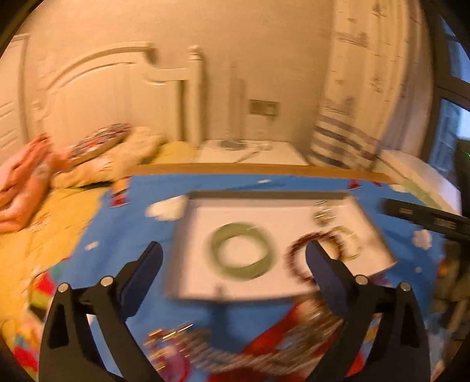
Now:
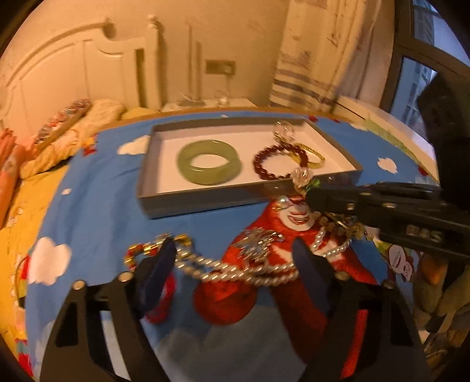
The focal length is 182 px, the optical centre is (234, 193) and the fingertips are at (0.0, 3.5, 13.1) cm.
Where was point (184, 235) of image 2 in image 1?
[206, 329]
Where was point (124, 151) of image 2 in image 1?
[156, 212]
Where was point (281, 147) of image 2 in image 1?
[318, 235]
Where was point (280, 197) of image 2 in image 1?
[306, 300]
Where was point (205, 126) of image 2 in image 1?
[243, 197]
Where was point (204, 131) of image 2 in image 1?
[241, 203]
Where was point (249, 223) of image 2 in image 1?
[270, 326]
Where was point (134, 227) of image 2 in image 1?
[158, 311]
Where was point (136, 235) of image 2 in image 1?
[159, 320]
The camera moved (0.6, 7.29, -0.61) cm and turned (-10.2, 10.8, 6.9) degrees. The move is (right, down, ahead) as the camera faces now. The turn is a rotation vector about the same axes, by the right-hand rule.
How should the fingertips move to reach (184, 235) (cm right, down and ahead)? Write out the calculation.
In image 1: (206, 329)
Lens distortion: too large to triangulate
Estimated depth ≈ 15.4 cm
Right of the camera ≈ -4.4 cm
Down from the camera ≈ 3.7 cm
From the fingertips = (right, down, depth) − fingertips = (-4.4, 3.7, 15.4) − (0.0, 3.5, 13.1) = (-4.4, 0.2, 2.3) cm
Between the fingers? no
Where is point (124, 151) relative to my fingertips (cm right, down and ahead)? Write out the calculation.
In image 1: (156, 212)
Lens distortion: too large to triangulate
Estimated depth ≈ 25.6 cm
Right of the camera ≈ -18.2 cm
Down from the camera ≈ -7.0 cm
From the fingertips = (right, down, depth) − fingertips = (-18.2, -7.0, 25.6) − (0.0, 3.5, 13.1) = (-18.2, -10.5, 12.5) cm
Between the fingers? no
